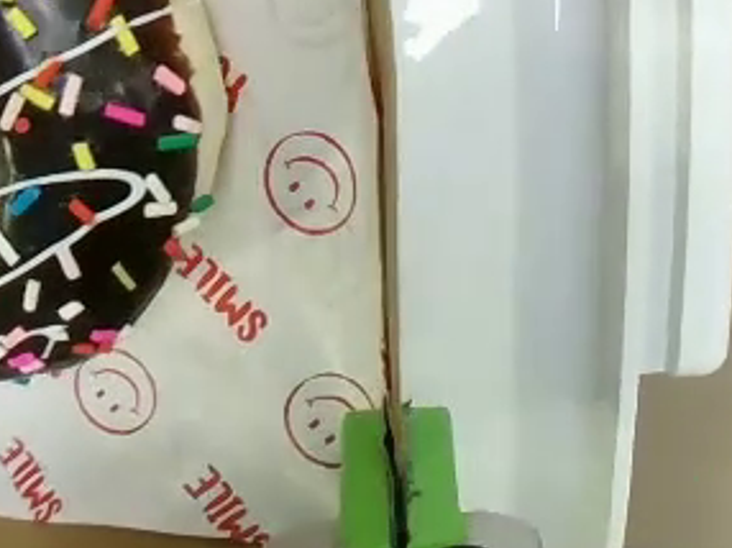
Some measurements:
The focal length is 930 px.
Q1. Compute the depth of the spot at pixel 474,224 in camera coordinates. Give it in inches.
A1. About 6.6 inches

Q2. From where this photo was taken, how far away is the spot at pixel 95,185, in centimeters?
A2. About 12.7 centimeters

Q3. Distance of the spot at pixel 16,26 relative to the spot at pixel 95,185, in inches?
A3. About 1.0 inches

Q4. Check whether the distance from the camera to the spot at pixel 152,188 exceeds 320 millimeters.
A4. No

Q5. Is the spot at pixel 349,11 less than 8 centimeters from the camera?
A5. No

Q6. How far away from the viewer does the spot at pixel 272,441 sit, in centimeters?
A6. About 18.1 centimeters

